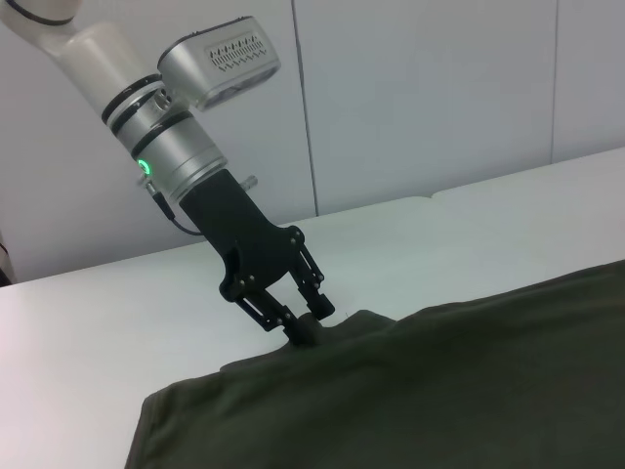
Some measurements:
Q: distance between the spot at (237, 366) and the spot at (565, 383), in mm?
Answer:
243 mm.
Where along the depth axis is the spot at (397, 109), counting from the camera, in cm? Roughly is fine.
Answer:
84 cm.
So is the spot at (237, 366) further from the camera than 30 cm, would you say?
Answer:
Yes.
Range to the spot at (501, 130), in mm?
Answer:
896 mm.
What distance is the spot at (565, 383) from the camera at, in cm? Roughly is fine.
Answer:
42 cm.
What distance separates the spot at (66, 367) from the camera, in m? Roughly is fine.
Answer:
0.53 m.
